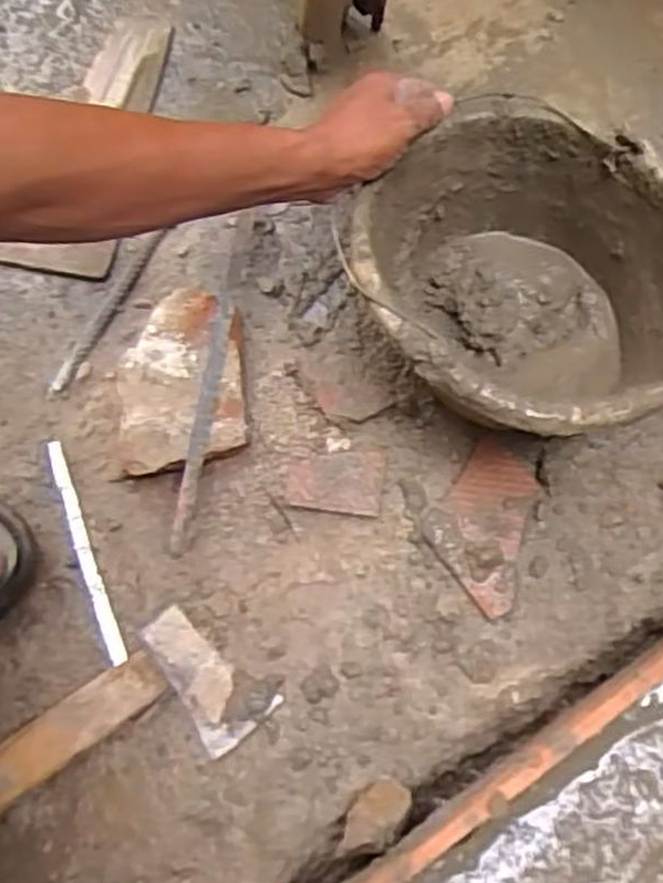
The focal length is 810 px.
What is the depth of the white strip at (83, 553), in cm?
59.9
